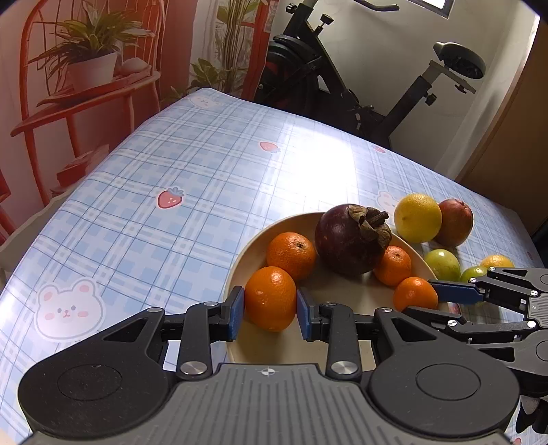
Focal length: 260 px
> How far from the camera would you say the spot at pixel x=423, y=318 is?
15.9 cm
